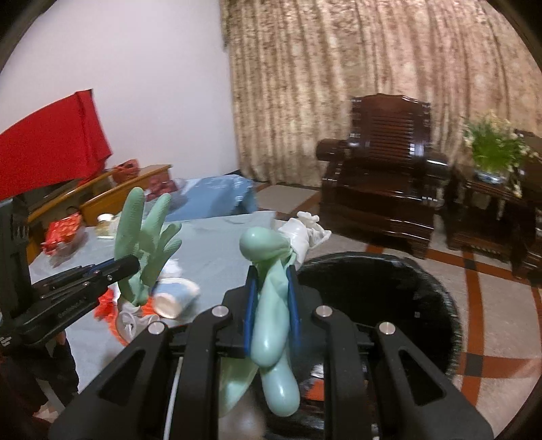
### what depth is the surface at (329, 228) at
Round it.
About 56 inches from the camera.

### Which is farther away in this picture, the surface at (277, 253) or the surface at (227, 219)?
The surface at (227, 219) is the more distant one.

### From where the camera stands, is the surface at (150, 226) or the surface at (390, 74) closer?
Pretty sure it's the surface at (150, 226).

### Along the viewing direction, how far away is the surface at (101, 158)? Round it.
Approximately 42 inches.

